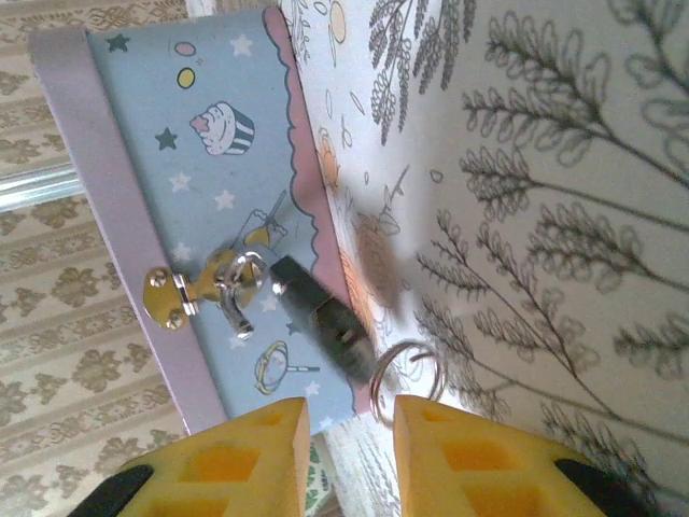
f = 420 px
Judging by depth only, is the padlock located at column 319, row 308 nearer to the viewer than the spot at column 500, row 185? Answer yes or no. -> no
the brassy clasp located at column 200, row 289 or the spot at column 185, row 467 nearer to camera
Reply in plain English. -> Closer: the spot at column 185, row 467
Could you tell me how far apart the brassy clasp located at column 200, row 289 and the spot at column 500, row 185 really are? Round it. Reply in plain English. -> approx 11 centimeters
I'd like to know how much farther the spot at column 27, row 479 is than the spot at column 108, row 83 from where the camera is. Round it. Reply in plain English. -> 49 centimeters, approximately.
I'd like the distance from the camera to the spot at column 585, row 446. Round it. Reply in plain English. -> 6 centimeters.
